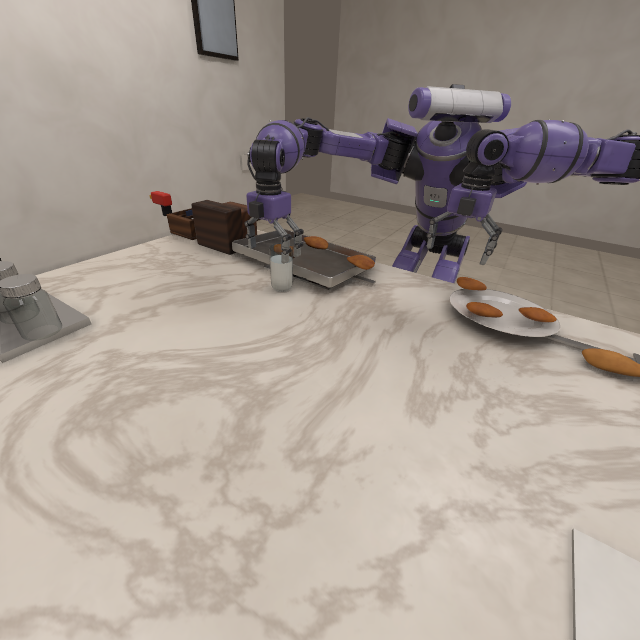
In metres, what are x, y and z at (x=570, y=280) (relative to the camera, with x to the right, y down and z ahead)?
(2.308, -0.364, 3.031)

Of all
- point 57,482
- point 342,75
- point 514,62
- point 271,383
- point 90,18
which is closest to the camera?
point 57,482

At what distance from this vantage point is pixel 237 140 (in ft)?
11.540

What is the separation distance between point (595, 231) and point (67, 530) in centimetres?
534.4

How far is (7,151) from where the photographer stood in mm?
2060

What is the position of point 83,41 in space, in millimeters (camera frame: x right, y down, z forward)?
(-1578, -1858, 2195)

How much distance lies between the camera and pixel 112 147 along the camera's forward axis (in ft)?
8.342

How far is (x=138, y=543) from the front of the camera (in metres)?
0.422

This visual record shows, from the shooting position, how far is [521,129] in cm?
70.8

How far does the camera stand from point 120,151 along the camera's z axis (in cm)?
259.9

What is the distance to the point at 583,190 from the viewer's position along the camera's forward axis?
3.923m

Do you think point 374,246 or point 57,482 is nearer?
point 57,482

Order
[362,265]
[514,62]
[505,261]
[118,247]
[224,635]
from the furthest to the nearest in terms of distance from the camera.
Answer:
[514,62] → [505,261] → [118,247] → [362,265] → [224,635]

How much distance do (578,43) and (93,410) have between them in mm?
5195

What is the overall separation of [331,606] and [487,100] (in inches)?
51.16

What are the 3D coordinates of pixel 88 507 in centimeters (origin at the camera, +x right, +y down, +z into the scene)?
(-32.1, 26.0, 45.6)

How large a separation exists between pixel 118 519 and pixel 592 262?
14.462 feet

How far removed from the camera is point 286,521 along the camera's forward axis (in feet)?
1.485

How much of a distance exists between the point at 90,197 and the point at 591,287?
4246 mm

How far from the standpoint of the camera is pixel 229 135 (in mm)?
3411

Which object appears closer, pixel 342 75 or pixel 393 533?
pixel 393 533

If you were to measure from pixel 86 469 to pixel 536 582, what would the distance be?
638mm

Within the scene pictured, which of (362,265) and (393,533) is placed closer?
(393,533)
